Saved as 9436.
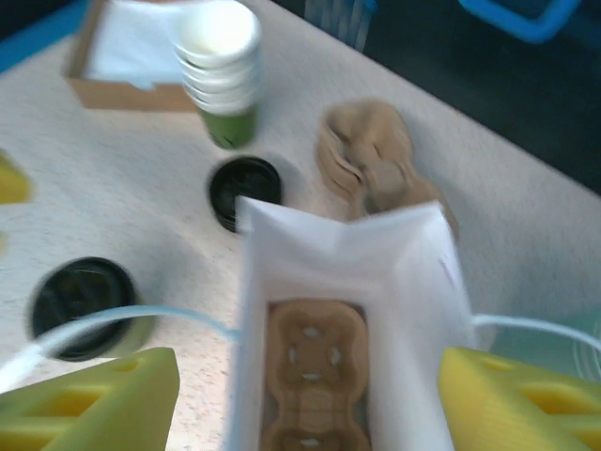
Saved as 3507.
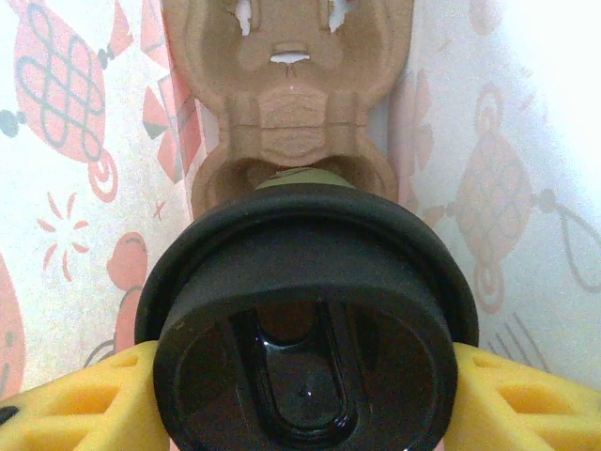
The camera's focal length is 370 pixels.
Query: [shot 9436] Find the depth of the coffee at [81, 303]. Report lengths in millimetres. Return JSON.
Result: {"result_mm": 306}
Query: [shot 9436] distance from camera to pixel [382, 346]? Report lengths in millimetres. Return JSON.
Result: {"result_mm": 328}
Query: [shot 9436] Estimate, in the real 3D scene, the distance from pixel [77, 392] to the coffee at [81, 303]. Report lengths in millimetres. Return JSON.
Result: {"result_mm": 275}
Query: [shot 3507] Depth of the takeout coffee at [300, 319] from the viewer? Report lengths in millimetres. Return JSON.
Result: {"result_mm": 80}
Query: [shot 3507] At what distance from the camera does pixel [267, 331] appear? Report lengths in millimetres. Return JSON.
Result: {"result_mm": 81}
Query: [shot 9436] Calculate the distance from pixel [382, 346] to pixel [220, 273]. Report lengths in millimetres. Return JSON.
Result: {"result_mm": 214}
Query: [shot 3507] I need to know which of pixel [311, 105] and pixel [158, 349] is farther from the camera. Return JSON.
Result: {"result": "pixel [311, 105]"}
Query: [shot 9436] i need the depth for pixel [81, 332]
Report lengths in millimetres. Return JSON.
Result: {"result_mm": 296}
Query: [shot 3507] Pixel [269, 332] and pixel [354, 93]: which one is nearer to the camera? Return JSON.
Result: {"result": "pixel [269, 332]"}
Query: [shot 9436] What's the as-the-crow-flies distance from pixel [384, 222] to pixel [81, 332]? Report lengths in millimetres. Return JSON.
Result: {"result_mm": 258}
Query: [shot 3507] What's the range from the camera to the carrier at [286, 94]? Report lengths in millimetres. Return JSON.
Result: {"result_mm": 172}
